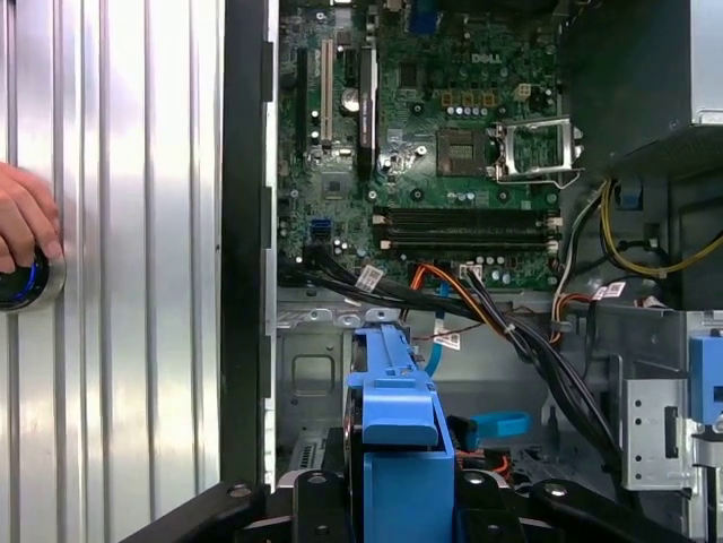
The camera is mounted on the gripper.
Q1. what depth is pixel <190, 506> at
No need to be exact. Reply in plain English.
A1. Estimated at 10 cm.

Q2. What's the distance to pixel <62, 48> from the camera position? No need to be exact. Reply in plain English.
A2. Maybe 39 cm.

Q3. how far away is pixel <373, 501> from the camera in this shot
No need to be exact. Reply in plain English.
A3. Roughly 10 cm from the viewpoint.

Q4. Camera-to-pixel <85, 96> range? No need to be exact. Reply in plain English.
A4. 39 cm or so.

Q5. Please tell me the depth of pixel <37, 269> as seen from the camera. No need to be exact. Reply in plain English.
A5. Somewhere near 37 cm.

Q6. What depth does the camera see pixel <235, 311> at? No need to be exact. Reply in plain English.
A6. Around 22 cm.

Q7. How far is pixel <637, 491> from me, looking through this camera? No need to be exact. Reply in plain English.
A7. Estimated at 26 cm.

